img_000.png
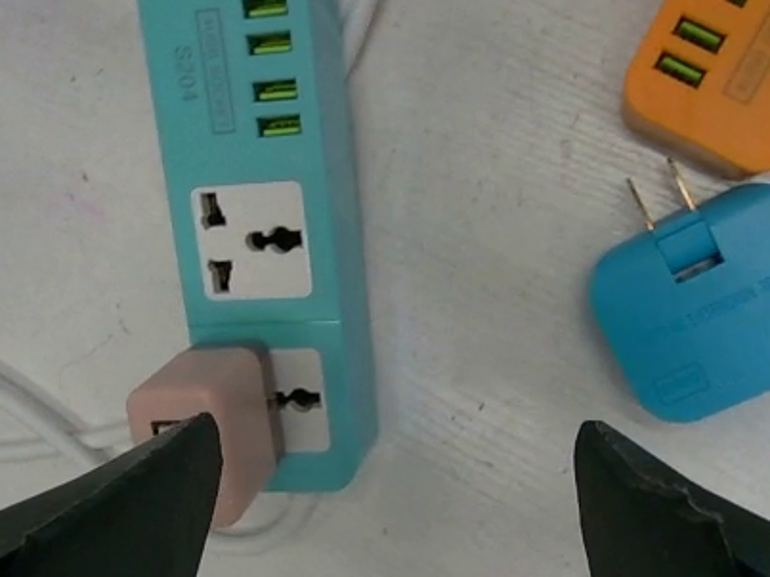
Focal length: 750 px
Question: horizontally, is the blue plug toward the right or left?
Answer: Right

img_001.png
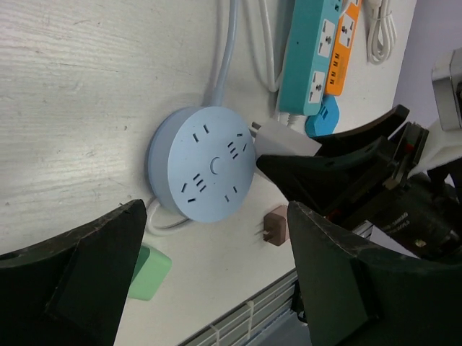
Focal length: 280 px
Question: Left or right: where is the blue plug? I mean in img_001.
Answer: Right

